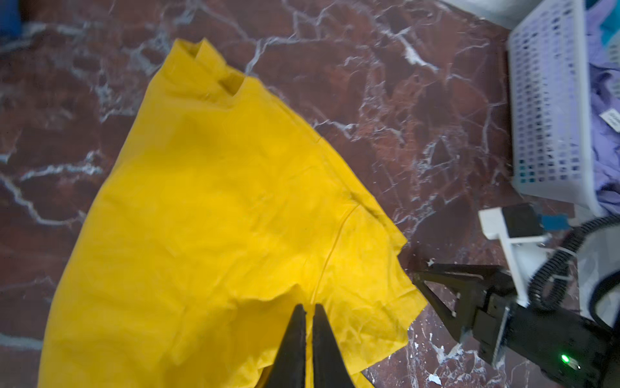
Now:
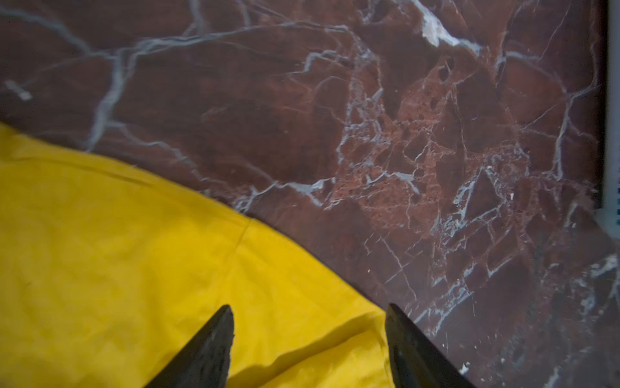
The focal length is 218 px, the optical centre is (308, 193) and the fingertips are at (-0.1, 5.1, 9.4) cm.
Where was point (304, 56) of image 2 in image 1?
[345, 57]
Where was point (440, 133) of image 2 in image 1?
[415, 111]
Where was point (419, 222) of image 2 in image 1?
[403, 160]
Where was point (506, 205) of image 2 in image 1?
[454, 161]
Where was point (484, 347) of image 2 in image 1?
[443, 250]
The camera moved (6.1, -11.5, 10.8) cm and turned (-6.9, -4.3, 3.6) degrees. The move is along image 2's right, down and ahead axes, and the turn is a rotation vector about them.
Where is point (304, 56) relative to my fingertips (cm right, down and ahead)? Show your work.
In image 1: (345, 57)
Lens distortion: small
With the camera's turn undone = (345, 57) rotated by (6.9, 4.3, -3.6) degrees = (356, 12)
Shift in x = 356 − 304 = 52 px
Pixels from centre = 356 − 308 = 48 px
Depth = (focal length × move right − pixels from centre × move ahead) / shift = (218 × 6.1 − 48 × 10.8) / 52 = (1329.8 − 518.4) / 52 = 811.4 / 52 = 15.6 cm
Right of the camera ≈ -0.3 cm
Down from the camera ≈ -9.2 cm
Offset = (right, down, depth) − fingertips = (-0.3, -9.2, 15.6) − (-0.1, 5.1, 9.4) = (-0.2, -14.3, 6.2) cm
Is that point where the fingertips would close? no
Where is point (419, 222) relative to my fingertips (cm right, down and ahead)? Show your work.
In image 1: (403, 160)
Lens distortion: small
With the camera's turn undone = (403, 160) rotated by (6.9, 4.3, -3.6) degrees = (423, 124)
Shift in y = 124 − 222 = -98 px
Pixels from centre = 124 − 193 = -69 px
Depth = (focal length × move down − pixels from centre × move ahead) / shift = (218 × (-11.5) − (-69) × 10.8) / (-98) = (-2507 − (-745.2)) / (-98) = -1761.8 / (-98) = 18.0 cm
Right of the camera = (x − centre x) × depth / focal length = (419 − 308) × 18.0 / 218 = 9.2 cm
Down from the camera = (y − centre y) × depth / focal length = (222 − 193) × 18.0 / 218 = 2.4 cm
Offset = (right, down, depth) − fingertips = (9.2, 2.4, 18.0) − (-0.1, 5.1, 9.4) = (9.3, -2.7, 8.6) cm
Is that point where the fingertips would close? no
